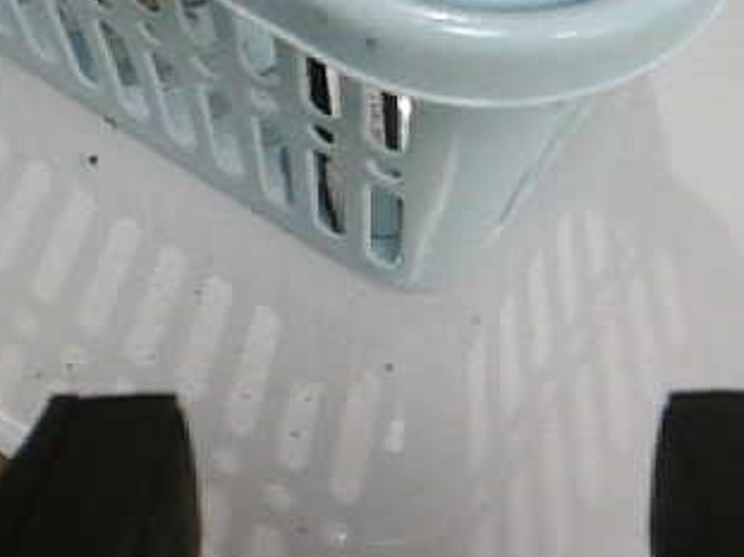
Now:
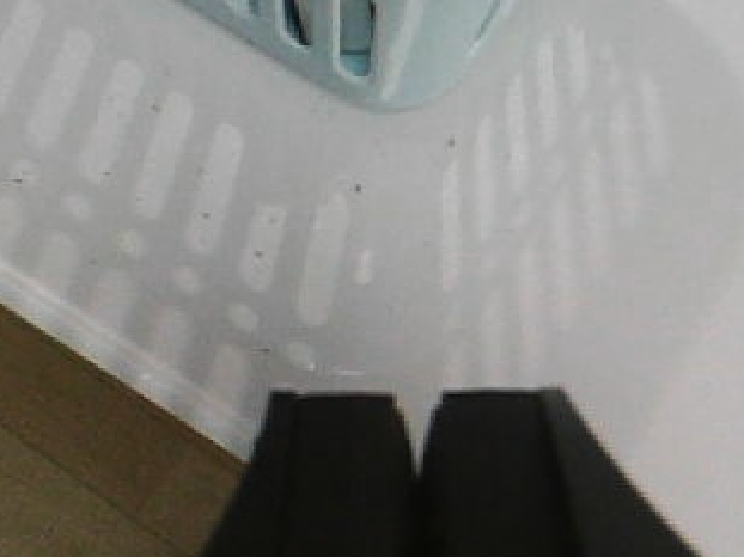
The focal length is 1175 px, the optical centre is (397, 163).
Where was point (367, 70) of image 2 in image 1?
[395, 255]
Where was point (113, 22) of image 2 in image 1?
[159, 211]
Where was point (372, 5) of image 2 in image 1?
[399, 201]
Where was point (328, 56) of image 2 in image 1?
[360, 244]
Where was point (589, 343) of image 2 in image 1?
[615, 518]
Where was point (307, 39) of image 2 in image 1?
[339, 226]
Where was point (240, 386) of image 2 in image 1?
out of view
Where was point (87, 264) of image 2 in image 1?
hidden
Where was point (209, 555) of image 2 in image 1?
on the gripper
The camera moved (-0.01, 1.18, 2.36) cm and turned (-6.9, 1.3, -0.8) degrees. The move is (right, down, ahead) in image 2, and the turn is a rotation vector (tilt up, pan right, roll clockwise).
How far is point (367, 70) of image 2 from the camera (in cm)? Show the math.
Match in image 1: (395, 255)
Lens distortion: small
Without the rotation = (395, 255) rotated by (6.9, -1.3, 0.8) degrees = (368, 113)
Disparity in y = 113 - 70 = 43 px
Pixels from centre = 113 - 163 = -50 px
Depth = (focal length * move down - pixels from centre * move ahead) / disparity = (1175 * 1.18 - (-50) * 2.36) / 43 = (1386.5 - (-118)) / 43 = 1504.5 / 43 = 35.0 cm
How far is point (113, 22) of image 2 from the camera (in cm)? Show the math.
Match in image 1: (159, 211)
Lens distortion: small
Without the rotation = (159, 211) rotated by (6.9, -1.3, 0.8) degrees = (131, 66)
Disparity in y = 66 - 22 = 44 px
Pixels from centre = 66 - 163 = -97 px
Depth = (focal length * move down - pixels from centre * move ahead) / disparity = (1175 * 1.18 - (-97) * 2.36) / 44 = (1386.5 - (-228.92)) / 44 = 1615.42 / 44 = 36.7 cm
